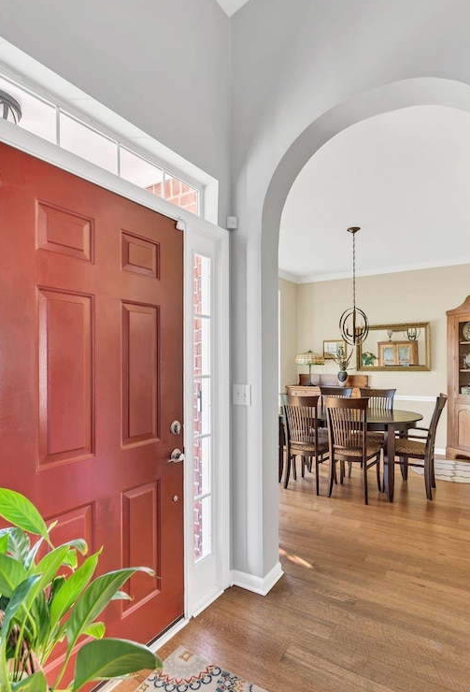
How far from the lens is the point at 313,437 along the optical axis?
13.1 ft

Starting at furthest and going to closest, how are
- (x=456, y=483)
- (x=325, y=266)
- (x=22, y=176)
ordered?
(x=325, y=266), (x=456, y=483), (x=22, y=176)

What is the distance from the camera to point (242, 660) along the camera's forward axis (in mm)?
1648

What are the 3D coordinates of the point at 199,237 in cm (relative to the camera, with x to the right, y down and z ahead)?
(-18, -57, 213)

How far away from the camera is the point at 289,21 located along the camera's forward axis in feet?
7.29

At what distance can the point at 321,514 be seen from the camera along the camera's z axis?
3267 millimetres

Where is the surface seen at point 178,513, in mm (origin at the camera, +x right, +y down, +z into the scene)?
(-276, 835, 1930)

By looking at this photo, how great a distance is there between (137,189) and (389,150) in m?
2.12

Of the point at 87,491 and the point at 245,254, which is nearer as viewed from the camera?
the point at 87,491

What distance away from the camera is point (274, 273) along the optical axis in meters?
2.38

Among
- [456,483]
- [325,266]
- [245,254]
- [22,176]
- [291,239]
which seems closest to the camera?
[22,176]

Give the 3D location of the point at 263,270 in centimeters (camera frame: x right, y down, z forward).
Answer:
(17, -42, 226)

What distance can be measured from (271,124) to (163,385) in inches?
60.5

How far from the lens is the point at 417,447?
12.7 feet

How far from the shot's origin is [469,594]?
2.09 metres

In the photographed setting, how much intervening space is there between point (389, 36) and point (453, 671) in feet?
9.33

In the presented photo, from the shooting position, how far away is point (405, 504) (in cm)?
349

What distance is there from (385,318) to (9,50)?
5.70 m

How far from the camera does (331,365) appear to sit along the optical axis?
21.8 feet

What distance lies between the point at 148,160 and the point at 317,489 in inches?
127

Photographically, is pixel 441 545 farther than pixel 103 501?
Yes

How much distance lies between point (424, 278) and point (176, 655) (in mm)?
5671

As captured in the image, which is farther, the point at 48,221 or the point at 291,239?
the point at 291,239
